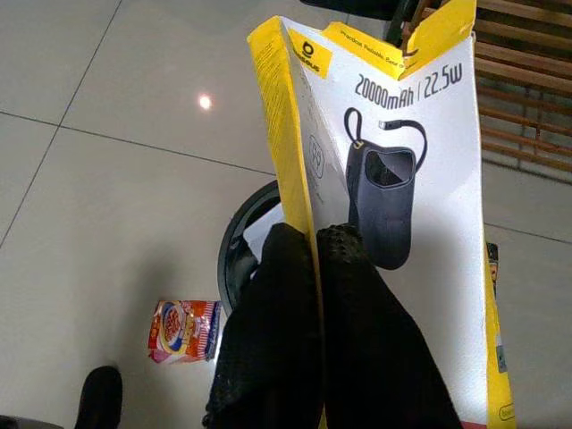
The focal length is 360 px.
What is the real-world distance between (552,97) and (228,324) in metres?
0.978

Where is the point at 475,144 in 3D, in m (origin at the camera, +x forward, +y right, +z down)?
(0.134, 0.072, -0.026)

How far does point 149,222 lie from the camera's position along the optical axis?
0.713 meters

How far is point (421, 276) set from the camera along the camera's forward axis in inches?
5.32

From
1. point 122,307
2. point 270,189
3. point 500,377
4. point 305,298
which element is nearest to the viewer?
point 305,298

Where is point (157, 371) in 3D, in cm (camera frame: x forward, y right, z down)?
(63.5, -22.1, 27.5)

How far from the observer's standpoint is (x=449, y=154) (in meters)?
0.140

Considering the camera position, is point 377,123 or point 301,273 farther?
point 377,123

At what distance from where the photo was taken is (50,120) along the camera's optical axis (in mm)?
779

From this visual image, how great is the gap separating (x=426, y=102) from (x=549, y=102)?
33.31 inches

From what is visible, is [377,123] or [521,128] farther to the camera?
[521,128]

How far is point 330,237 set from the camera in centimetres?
8.2

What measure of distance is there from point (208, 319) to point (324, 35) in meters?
0.579

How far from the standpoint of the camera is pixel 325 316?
0.071 m

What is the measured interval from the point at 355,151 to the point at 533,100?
2.743 feet

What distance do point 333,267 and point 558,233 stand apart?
2.726ft

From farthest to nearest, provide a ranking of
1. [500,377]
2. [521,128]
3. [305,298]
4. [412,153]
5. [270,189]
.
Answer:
[521,128] → [270,189] → [412,153] → [500,377] → [305,298]

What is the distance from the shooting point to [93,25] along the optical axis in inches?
33.41

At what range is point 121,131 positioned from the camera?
0.771 metres

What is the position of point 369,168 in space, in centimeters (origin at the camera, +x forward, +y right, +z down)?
(15.5, 3.7, -2.0)

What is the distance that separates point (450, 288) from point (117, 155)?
2.510 ft

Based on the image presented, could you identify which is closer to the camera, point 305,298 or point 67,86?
point 305,298

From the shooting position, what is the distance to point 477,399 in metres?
0.113
